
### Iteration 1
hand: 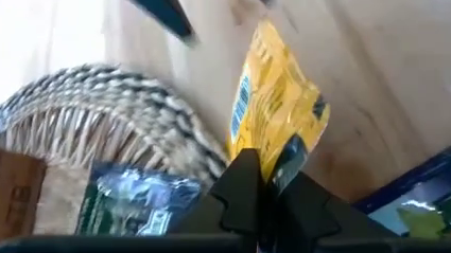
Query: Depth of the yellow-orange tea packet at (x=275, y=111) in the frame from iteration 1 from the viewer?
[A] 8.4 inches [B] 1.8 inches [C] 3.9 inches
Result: C
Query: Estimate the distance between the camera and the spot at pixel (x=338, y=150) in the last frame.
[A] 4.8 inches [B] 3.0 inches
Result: A

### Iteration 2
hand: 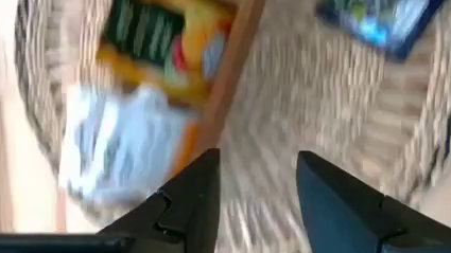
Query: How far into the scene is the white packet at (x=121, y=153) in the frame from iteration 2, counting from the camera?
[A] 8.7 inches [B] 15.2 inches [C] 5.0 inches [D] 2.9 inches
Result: A
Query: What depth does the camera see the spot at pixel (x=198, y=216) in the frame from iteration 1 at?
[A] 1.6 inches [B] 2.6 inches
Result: B
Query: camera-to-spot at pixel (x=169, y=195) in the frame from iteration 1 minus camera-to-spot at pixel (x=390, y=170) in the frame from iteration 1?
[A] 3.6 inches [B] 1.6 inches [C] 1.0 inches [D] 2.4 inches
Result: B
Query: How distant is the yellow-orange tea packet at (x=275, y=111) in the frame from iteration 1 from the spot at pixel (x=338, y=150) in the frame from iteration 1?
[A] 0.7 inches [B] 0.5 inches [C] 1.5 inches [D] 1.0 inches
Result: C
